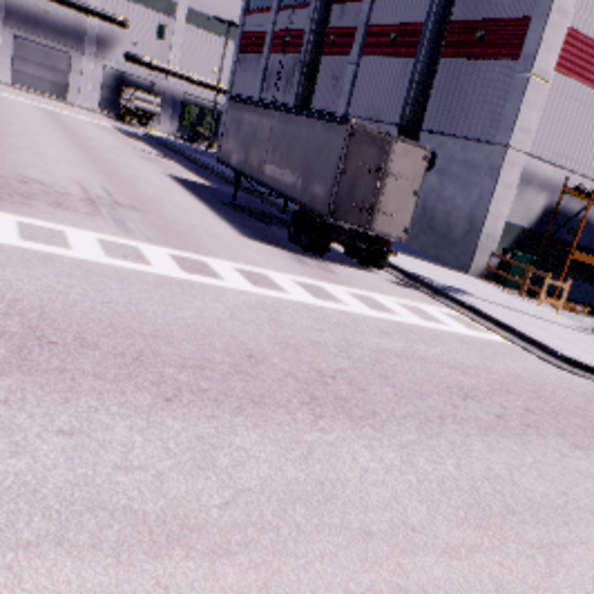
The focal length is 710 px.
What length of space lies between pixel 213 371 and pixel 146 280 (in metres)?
4.62

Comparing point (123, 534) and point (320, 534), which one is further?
point (320, 534)

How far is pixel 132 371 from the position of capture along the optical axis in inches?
344

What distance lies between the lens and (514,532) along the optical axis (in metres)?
6.61

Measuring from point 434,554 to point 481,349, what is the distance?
10.3 meters

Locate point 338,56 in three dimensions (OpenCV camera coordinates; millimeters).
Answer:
(2826, -12992, 44783)

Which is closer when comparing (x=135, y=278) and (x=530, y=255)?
(x=135, y=278)

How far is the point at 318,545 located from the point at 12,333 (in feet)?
16.5

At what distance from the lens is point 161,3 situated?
86533 mm

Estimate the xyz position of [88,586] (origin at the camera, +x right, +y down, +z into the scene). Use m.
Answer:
(-1.31, 1.84, 4.54)

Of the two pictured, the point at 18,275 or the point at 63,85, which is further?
the point at 63,85

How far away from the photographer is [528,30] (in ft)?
92.2

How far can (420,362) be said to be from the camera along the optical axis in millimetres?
12869

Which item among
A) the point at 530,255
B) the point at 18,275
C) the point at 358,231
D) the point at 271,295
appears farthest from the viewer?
the point at 530,255

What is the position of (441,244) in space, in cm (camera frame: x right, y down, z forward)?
(623, -210, 3104)

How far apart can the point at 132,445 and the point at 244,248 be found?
14.1 m

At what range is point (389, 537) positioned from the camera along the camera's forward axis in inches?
236

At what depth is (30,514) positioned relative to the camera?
207 inches

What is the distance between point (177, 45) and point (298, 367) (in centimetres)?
8209

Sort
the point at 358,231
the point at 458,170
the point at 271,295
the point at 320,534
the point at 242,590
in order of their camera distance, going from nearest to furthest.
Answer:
the point at 242,590, the point at 320,534, the point at 271,295, the point at 358,231, the point at 458,170

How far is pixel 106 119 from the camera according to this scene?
7652 cm

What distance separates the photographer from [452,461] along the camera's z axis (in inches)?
324

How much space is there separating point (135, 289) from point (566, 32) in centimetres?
2117
